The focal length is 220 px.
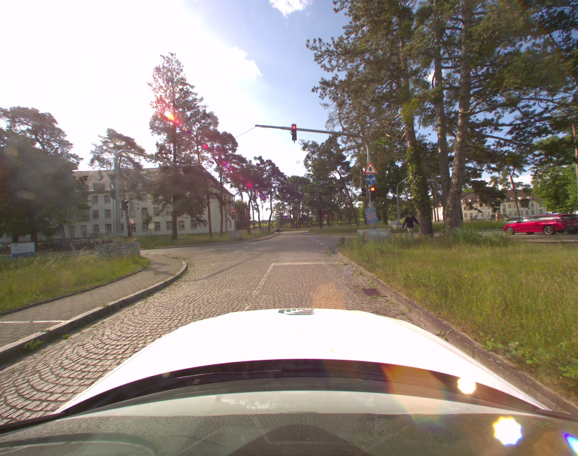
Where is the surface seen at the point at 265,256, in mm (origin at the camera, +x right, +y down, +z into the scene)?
(-1249, 1486, 11921)

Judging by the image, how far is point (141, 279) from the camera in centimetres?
738

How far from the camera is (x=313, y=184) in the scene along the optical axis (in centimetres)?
3981

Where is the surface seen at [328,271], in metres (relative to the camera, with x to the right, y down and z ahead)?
(1.31, 1.42, 7.41)

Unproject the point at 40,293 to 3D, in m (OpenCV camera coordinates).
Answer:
(-5.96, 1.54, 5.47)

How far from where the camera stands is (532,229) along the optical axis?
53.2 ft

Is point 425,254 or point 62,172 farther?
point 62,172

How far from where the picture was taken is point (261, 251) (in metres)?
14.6

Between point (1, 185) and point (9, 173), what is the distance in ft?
7.74

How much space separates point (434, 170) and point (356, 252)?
14.6 metres

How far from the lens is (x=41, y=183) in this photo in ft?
74.7

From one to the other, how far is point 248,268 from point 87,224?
215ft

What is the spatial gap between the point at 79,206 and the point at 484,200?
55.8m

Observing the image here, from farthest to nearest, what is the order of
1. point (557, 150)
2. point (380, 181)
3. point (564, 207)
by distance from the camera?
point (564, 207), point (380, 181), point (557, 150)

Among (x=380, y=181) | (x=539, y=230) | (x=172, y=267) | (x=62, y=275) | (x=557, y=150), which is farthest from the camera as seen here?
(x=380, y=181)

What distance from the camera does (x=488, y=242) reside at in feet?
27.5

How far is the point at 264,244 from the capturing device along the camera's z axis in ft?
68.6

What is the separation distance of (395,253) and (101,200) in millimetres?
67353

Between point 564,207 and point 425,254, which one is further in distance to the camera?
point 564,207

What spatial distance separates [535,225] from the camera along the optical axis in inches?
628

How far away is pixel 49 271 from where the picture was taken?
23.1 feet

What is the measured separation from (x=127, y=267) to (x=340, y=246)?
33.0 ft

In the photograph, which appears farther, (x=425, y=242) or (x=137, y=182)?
(x=137, y=182)
